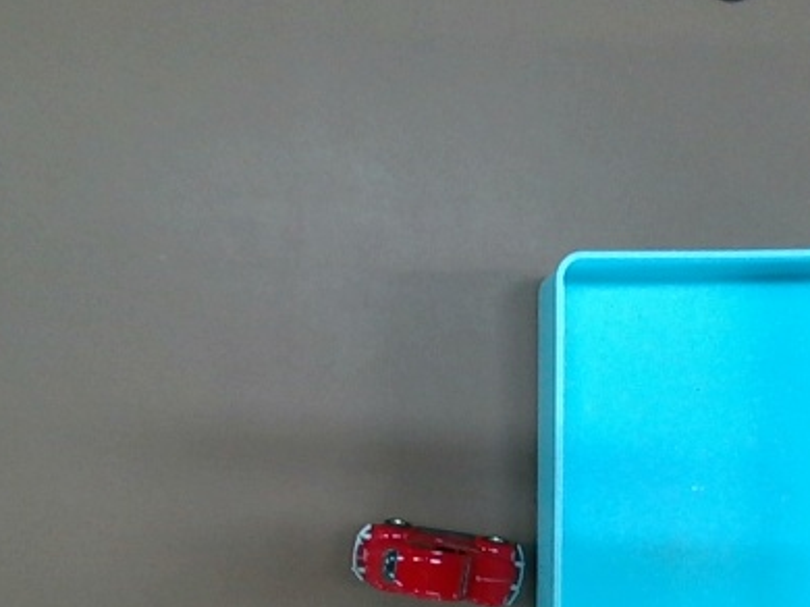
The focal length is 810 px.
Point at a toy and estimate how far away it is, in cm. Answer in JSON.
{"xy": [437, 564], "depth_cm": 52.6}
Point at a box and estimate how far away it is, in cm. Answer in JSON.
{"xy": [709, 495], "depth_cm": 55.8}
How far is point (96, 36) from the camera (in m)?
0.529
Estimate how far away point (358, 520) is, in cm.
56.3
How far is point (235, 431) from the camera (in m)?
0.557
